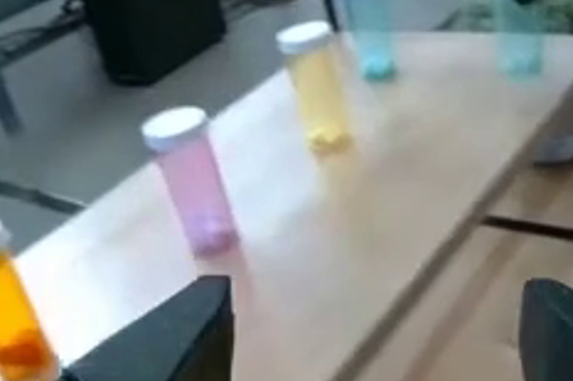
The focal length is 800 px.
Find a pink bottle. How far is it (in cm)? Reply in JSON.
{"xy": [175, 133], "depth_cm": 32.1}
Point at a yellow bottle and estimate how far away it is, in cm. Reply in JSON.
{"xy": [306, 45], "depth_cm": 39.5}
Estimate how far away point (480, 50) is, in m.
0.485
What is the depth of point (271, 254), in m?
0.341
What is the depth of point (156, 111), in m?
3.253
